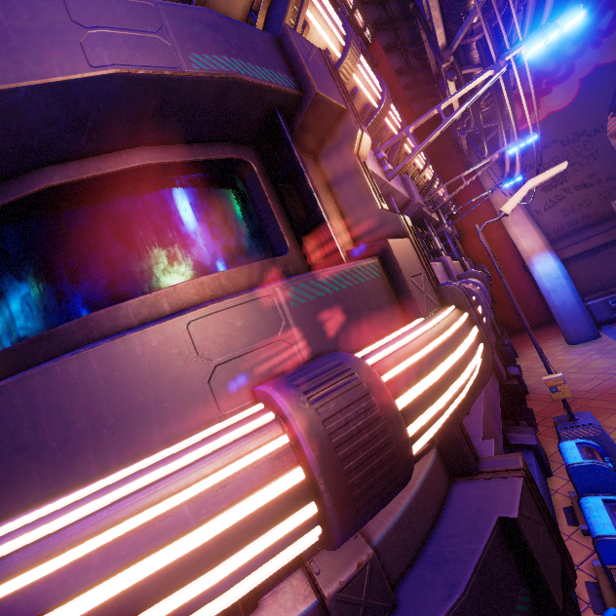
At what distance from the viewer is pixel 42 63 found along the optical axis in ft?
6.38

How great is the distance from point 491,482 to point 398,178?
6287 mm

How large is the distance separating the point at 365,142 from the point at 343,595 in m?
3.92

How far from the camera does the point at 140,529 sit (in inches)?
46.8

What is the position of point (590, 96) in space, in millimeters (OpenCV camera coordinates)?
(13990, -10466, 15466)

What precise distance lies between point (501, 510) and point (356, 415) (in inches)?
83.2

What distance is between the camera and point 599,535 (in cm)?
399

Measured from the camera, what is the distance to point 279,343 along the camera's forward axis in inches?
78.9

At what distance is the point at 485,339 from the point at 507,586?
1.89m

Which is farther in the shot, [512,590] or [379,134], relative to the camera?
[379,134]

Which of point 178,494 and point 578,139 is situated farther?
point 578,139

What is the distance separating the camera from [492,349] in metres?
2.94

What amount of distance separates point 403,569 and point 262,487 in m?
1.86

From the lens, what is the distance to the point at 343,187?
3.39 meters

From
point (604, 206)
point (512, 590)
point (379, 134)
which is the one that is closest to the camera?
point (512, 590)

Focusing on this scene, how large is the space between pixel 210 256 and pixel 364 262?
1.33m

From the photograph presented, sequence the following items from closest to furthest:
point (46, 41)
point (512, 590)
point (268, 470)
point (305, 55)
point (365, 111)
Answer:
point (268, 470)
point (46, 41)
point (512, 590)
point (305, 55)
point (365, 111)

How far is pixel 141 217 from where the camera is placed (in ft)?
8.56

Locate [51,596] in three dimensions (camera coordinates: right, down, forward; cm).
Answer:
(-89, 100, 109)

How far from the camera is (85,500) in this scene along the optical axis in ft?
4.21

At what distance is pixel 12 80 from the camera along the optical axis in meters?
1.89

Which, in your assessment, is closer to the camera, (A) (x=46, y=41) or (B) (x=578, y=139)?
(A) (x=46, y=41)

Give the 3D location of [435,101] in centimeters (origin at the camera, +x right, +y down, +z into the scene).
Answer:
(724, -1173, 1771)
